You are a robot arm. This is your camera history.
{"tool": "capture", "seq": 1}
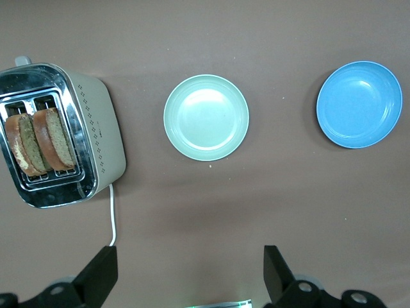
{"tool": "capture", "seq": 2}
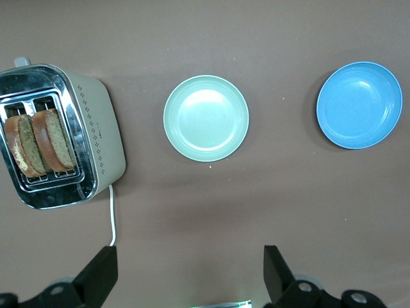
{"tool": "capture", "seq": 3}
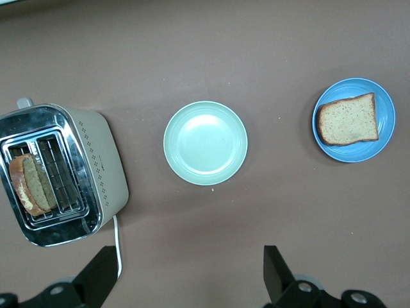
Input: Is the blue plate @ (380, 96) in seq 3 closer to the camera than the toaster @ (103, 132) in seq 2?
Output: No
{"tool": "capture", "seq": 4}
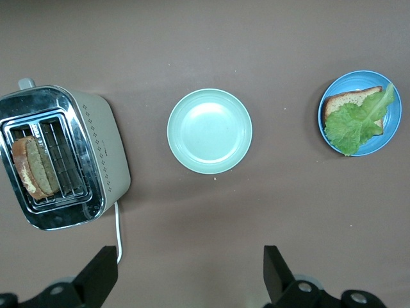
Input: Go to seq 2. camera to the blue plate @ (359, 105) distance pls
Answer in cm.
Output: About 58.3 cm
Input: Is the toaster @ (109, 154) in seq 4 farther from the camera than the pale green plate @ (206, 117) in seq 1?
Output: No
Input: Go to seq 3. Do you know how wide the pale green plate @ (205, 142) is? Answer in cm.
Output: About 19.8 cm
